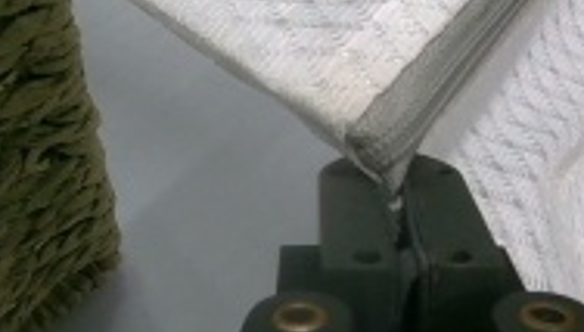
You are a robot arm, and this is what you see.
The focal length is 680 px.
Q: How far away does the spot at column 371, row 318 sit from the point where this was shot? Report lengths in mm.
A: 80 millimetres
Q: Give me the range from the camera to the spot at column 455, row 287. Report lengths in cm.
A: 7.9 centimetres
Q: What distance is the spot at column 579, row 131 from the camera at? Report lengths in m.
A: 0.178 metres
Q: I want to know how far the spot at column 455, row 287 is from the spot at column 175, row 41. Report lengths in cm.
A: 13.7 centimetres
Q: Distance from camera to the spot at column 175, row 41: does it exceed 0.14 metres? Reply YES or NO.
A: YES
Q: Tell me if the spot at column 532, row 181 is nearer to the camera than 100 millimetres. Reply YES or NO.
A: NO
